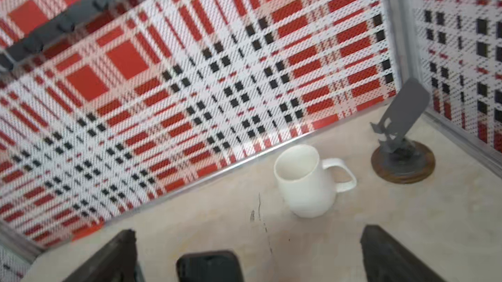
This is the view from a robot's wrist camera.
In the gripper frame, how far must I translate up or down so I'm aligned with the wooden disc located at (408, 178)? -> Down: 0.166 metres.
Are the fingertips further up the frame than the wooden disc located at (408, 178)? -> No.
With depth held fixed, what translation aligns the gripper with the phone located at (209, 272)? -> Left: 0.037 metres, then down: 0.139 metres.
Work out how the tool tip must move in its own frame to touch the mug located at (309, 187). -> Right: 0.097 metres, then down: 0.174 metres, then forward: 0.217 metres.
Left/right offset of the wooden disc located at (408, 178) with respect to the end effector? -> Right: 0.256 metres.
